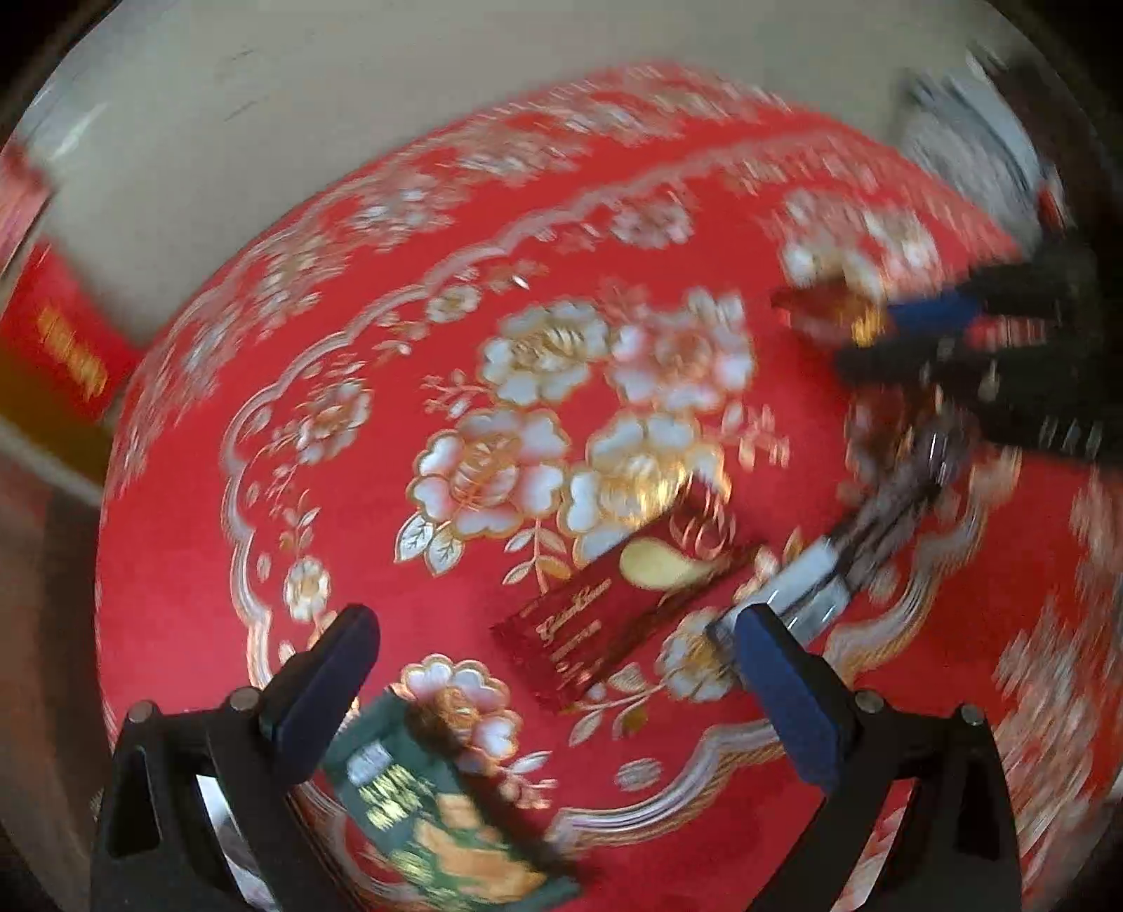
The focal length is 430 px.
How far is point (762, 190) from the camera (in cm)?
20.4
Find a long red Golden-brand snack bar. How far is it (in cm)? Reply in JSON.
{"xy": [567, 638], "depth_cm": 12.2}
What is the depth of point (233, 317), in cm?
27.1
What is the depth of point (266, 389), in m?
0.213
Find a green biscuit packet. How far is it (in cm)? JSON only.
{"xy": [407, 796], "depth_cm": 10.5}
